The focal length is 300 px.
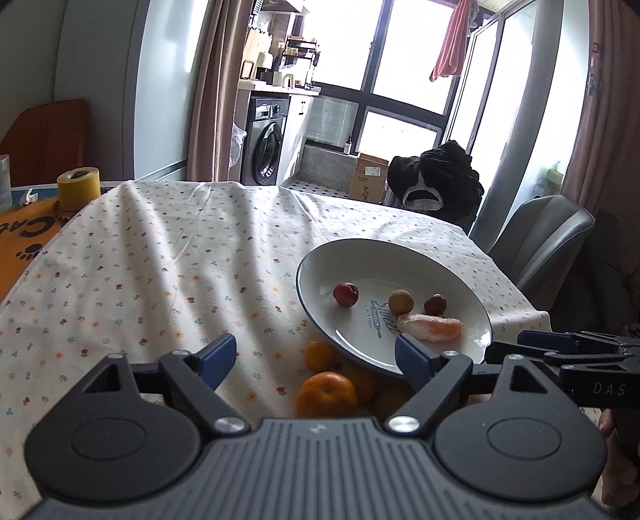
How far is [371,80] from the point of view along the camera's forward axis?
2357 millimetres

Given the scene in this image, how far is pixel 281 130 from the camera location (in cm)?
201.2

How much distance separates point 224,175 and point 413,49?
7.157 feet

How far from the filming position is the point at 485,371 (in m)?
0.08

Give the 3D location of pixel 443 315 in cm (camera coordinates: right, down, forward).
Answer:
(14.3, 5.5, 31.4)

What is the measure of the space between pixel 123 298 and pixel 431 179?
1.24 meters

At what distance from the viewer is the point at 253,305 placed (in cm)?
27.9

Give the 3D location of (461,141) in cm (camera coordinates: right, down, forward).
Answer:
(113.4, -97.9, 198.2)

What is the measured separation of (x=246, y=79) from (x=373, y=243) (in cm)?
147.9

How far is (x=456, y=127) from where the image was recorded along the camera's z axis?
2153mm

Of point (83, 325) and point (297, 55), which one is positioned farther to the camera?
point (297, 55)

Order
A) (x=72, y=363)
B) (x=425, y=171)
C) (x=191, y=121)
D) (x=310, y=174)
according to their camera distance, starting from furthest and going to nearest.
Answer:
(x=310, y=174)
(x=425, y=171)
(x=191, y=121)
(x=72, y=363)

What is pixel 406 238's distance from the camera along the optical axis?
488mm

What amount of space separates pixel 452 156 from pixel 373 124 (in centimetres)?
171.0

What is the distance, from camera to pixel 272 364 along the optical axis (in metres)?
0.23

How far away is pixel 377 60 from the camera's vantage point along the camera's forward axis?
87.76 inches

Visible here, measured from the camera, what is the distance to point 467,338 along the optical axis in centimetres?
27.3

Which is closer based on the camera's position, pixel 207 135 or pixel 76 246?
pixel 76 246

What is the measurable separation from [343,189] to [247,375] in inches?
107.17

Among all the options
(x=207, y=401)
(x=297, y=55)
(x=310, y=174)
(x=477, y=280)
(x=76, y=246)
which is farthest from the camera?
(x=310, y=174)

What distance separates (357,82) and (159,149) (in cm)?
224.3

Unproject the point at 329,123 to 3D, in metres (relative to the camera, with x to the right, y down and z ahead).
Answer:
(0.126, -1.438, 2.738)

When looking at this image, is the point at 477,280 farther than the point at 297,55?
No
